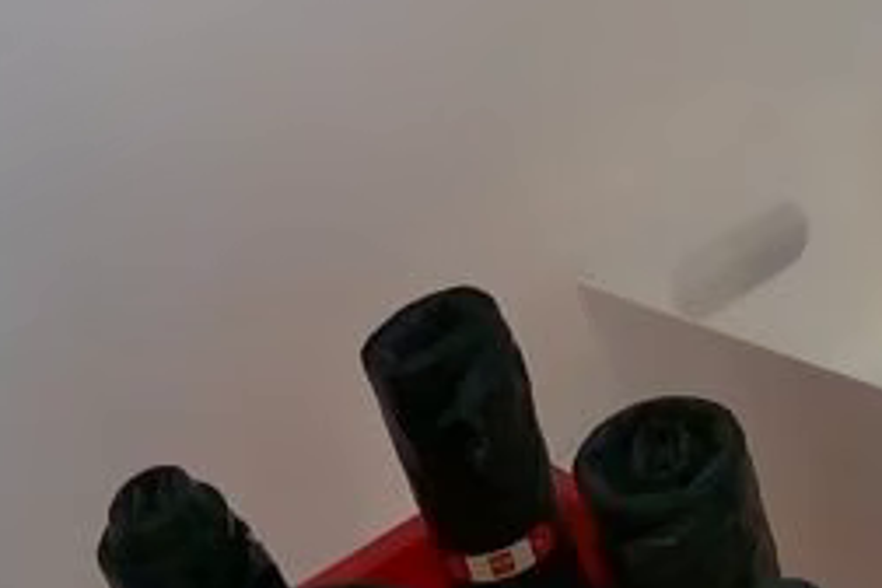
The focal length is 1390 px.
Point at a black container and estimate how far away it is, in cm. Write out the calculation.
Position in the image: (446, 369)
Edge pixels: (442, 550), (553, 507)
Span in pixels = √((553 − 442)² + (550 − 507)²) = 119 px
True span ≈ 3.6 cm
Distance from the camera = focal length × true span ÷ span in pixels = 1390 × 3.6 ÷ 119 = 42.1 cm
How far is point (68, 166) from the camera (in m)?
0.499
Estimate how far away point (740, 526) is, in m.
0.307
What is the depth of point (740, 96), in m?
0.645
